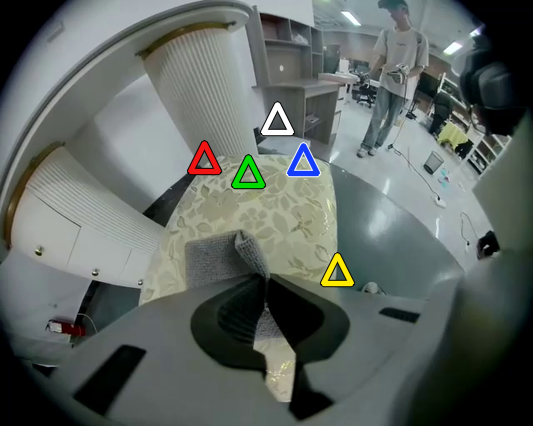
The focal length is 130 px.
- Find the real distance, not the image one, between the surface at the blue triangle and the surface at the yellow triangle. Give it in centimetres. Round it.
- 48 centimetres
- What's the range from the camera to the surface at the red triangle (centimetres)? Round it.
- 44 centimetres
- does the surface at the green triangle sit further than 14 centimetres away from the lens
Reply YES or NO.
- YES
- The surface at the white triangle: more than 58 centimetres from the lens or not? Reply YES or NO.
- YES
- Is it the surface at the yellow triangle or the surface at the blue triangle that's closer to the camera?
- the surface at the blue triangle
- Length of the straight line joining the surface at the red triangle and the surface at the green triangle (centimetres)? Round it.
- 36 centimetres
